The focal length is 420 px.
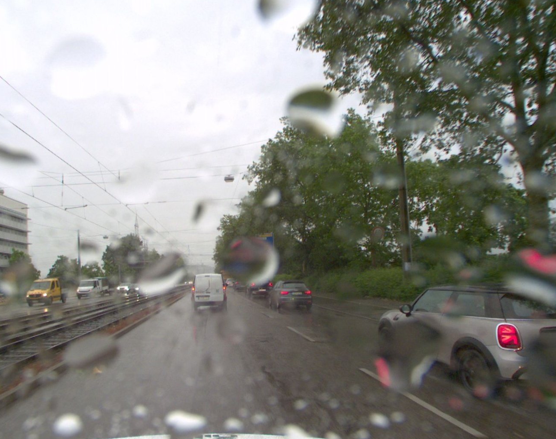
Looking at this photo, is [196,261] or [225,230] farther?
[225,230]

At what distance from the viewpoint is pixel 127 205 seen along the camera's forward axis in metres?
21.0

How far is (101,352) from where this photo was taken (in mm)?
8261

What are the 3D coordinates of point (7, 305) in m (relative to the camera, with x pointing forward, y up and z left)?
(38.39, -8.64, 28.21)

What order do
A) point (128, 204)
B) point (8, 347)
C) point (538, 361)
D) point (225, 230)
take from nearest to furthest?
point (538, 361), point (8, 347), point (128, 204), point (225, 230)

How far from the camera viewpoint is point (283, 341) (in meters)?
10.1

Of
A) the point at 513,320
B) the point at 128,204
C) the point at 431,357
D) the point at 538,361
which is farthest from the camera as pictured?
the point at 128,204

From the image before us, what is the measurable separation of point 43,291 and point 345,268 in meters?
24.8

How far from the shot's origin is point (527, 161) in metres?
17.0

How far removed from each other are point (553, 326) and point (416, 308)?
2029mm

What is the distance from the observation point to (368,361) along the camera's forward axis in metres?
7.77

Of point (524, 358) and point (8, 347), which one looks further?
point (8, 347)

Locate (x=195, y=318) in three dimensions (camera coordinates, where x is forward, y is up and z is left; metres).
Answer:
(18.72, -4.52, 3.90)

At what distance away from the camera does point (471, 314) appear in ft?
19.0

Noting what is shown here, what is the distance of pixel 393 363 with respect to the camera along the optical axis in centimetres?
756

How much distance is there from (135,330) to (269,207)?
25905 mm

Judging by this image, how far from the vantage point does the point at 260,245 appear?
210 ft

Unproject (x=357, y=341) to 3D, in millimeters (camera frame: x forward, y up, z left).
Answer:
(10053, -2864, -1788)

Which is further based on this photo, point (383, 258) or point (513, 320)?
point (383, 258)

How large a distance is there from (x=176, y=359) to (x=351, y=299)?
18.4 metres

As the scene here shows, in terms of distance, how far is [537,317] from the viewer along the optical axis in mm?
5186

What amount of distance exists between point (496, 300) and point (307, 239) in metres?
48.4

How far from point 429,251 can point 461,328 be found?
26.2 meters
